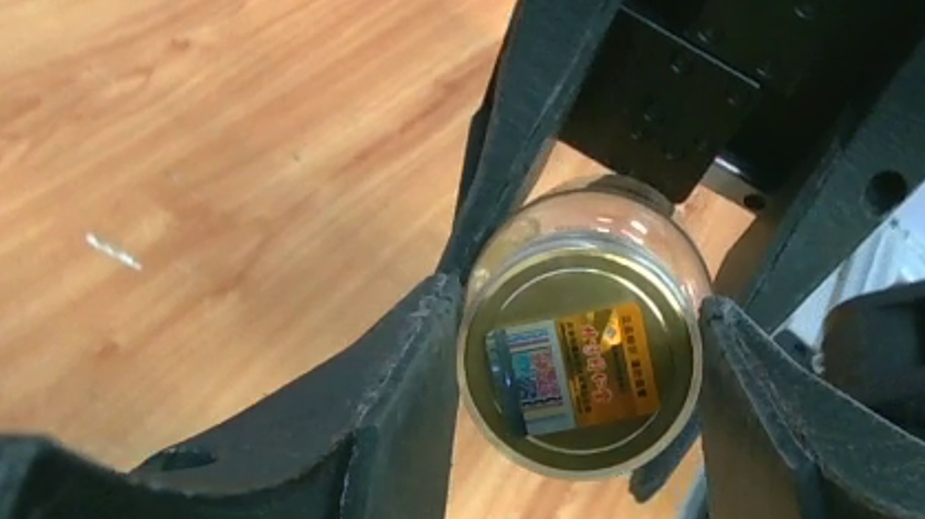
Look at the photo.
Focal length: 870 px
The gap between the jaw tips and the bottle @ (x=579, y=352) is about 1.4 cm.
